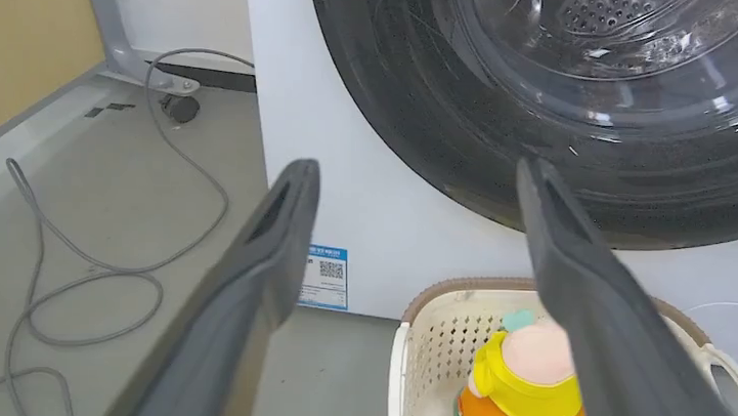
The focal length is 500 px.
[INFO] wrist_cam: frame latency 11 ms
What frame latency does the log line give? The log line gives a frame latency of 11 ms.
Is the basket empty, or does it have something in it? The basket has some colourful things in it.
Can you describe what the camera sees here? Two dark gripper fingers reach in front of a white washing machine with a large round dark-rimmed door. Below it is a cream-coloured basket holding something yellow, orange and pale pink. A grey cable lies in loops on the grey floor to the left.
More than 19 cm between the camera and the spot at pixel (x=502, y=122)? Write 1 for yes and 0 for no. 1
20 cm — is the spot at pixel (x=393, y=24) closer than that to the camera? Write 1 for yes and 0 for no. 0
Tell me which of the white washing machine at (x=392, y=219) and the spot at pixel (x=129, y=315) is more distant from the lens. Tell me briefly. The spot at pixel (x=129, y=315), by depth.
